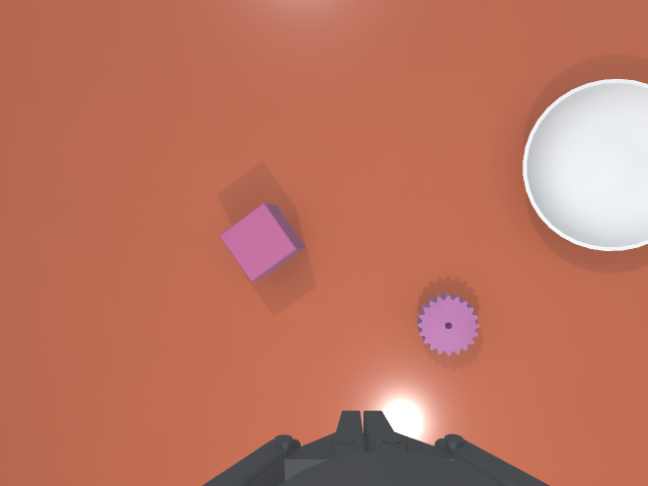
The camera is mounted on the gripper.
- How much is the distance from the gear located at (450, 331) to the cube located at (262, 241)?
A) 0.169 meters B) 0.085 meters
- A)
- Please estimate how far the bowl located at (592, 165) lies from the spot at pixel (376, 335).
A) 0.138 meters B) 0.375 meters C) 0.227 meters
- C)
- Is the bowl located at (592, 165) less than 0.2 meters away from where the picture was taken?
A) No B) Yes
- A)
